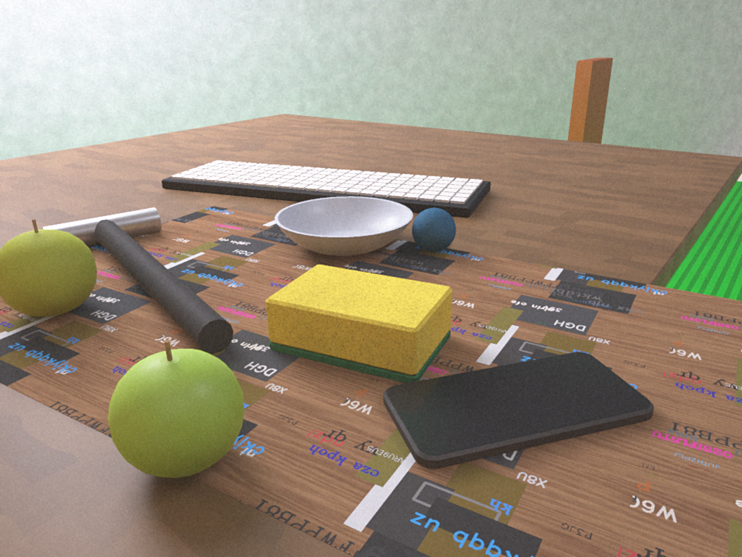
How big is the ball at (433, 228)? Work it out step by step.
Actual size ≈ 4.1 cm
Edge pixels: (433, 208), (433, 252)
Size in the image = 252 - 208 = 44 px
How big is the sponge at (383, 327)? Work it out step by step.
Actual size ≈ 12.6 cm
Edge pixels: (266, 307), (448, 338)
Size in the image = √((448 - 266)² + (338 - 307)²) = 185 px
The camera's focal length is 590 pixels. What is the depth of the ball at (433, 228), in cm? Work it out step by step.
Distance from the camera = focal length · actual size / size in the image = 590 · 4.1 / 44 = 55.0 cm
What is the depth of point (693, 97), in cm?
397.1
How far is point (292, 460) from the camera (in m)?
0.30
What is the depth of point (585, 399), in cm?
33.2
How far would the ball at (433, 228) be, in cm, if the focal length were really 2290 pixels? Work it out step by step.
Distance from the camera = focal length · actual size / size in the image = 2290 · 4.1 / 44 = 213.4 cm
